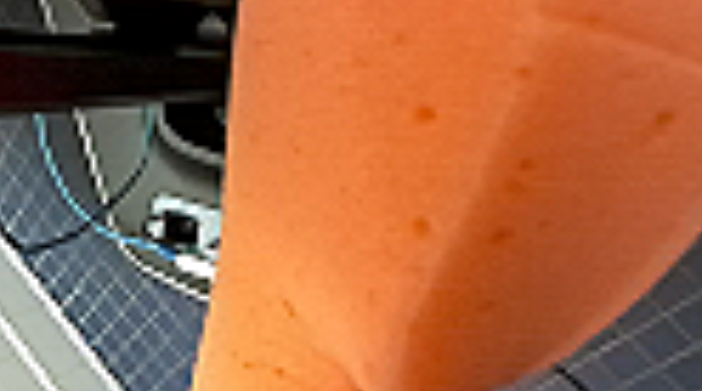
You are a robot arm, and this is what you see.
Given pixel (x=591, y=354) and pixel (x=36, y=206), the farther one from the lens is pixel (x=36, y=206).
Given pixel (x=665, y=388) and pixel (x=2, y=167), the farther one from the lens is pixel (x=2, y=167).
The estimated depth of pixel (x=82, y=308) from the camera is 39.8in.
Seen from the camera, pixel (x=133, y=382) lies at a depth of 40.0in.
Looking through the camera, pixel (x=31, y=348) is about 37.6in away.
The vector from pixel (x=133, y=382) to pixel (x=591, y=354) has a length of 34.1in.
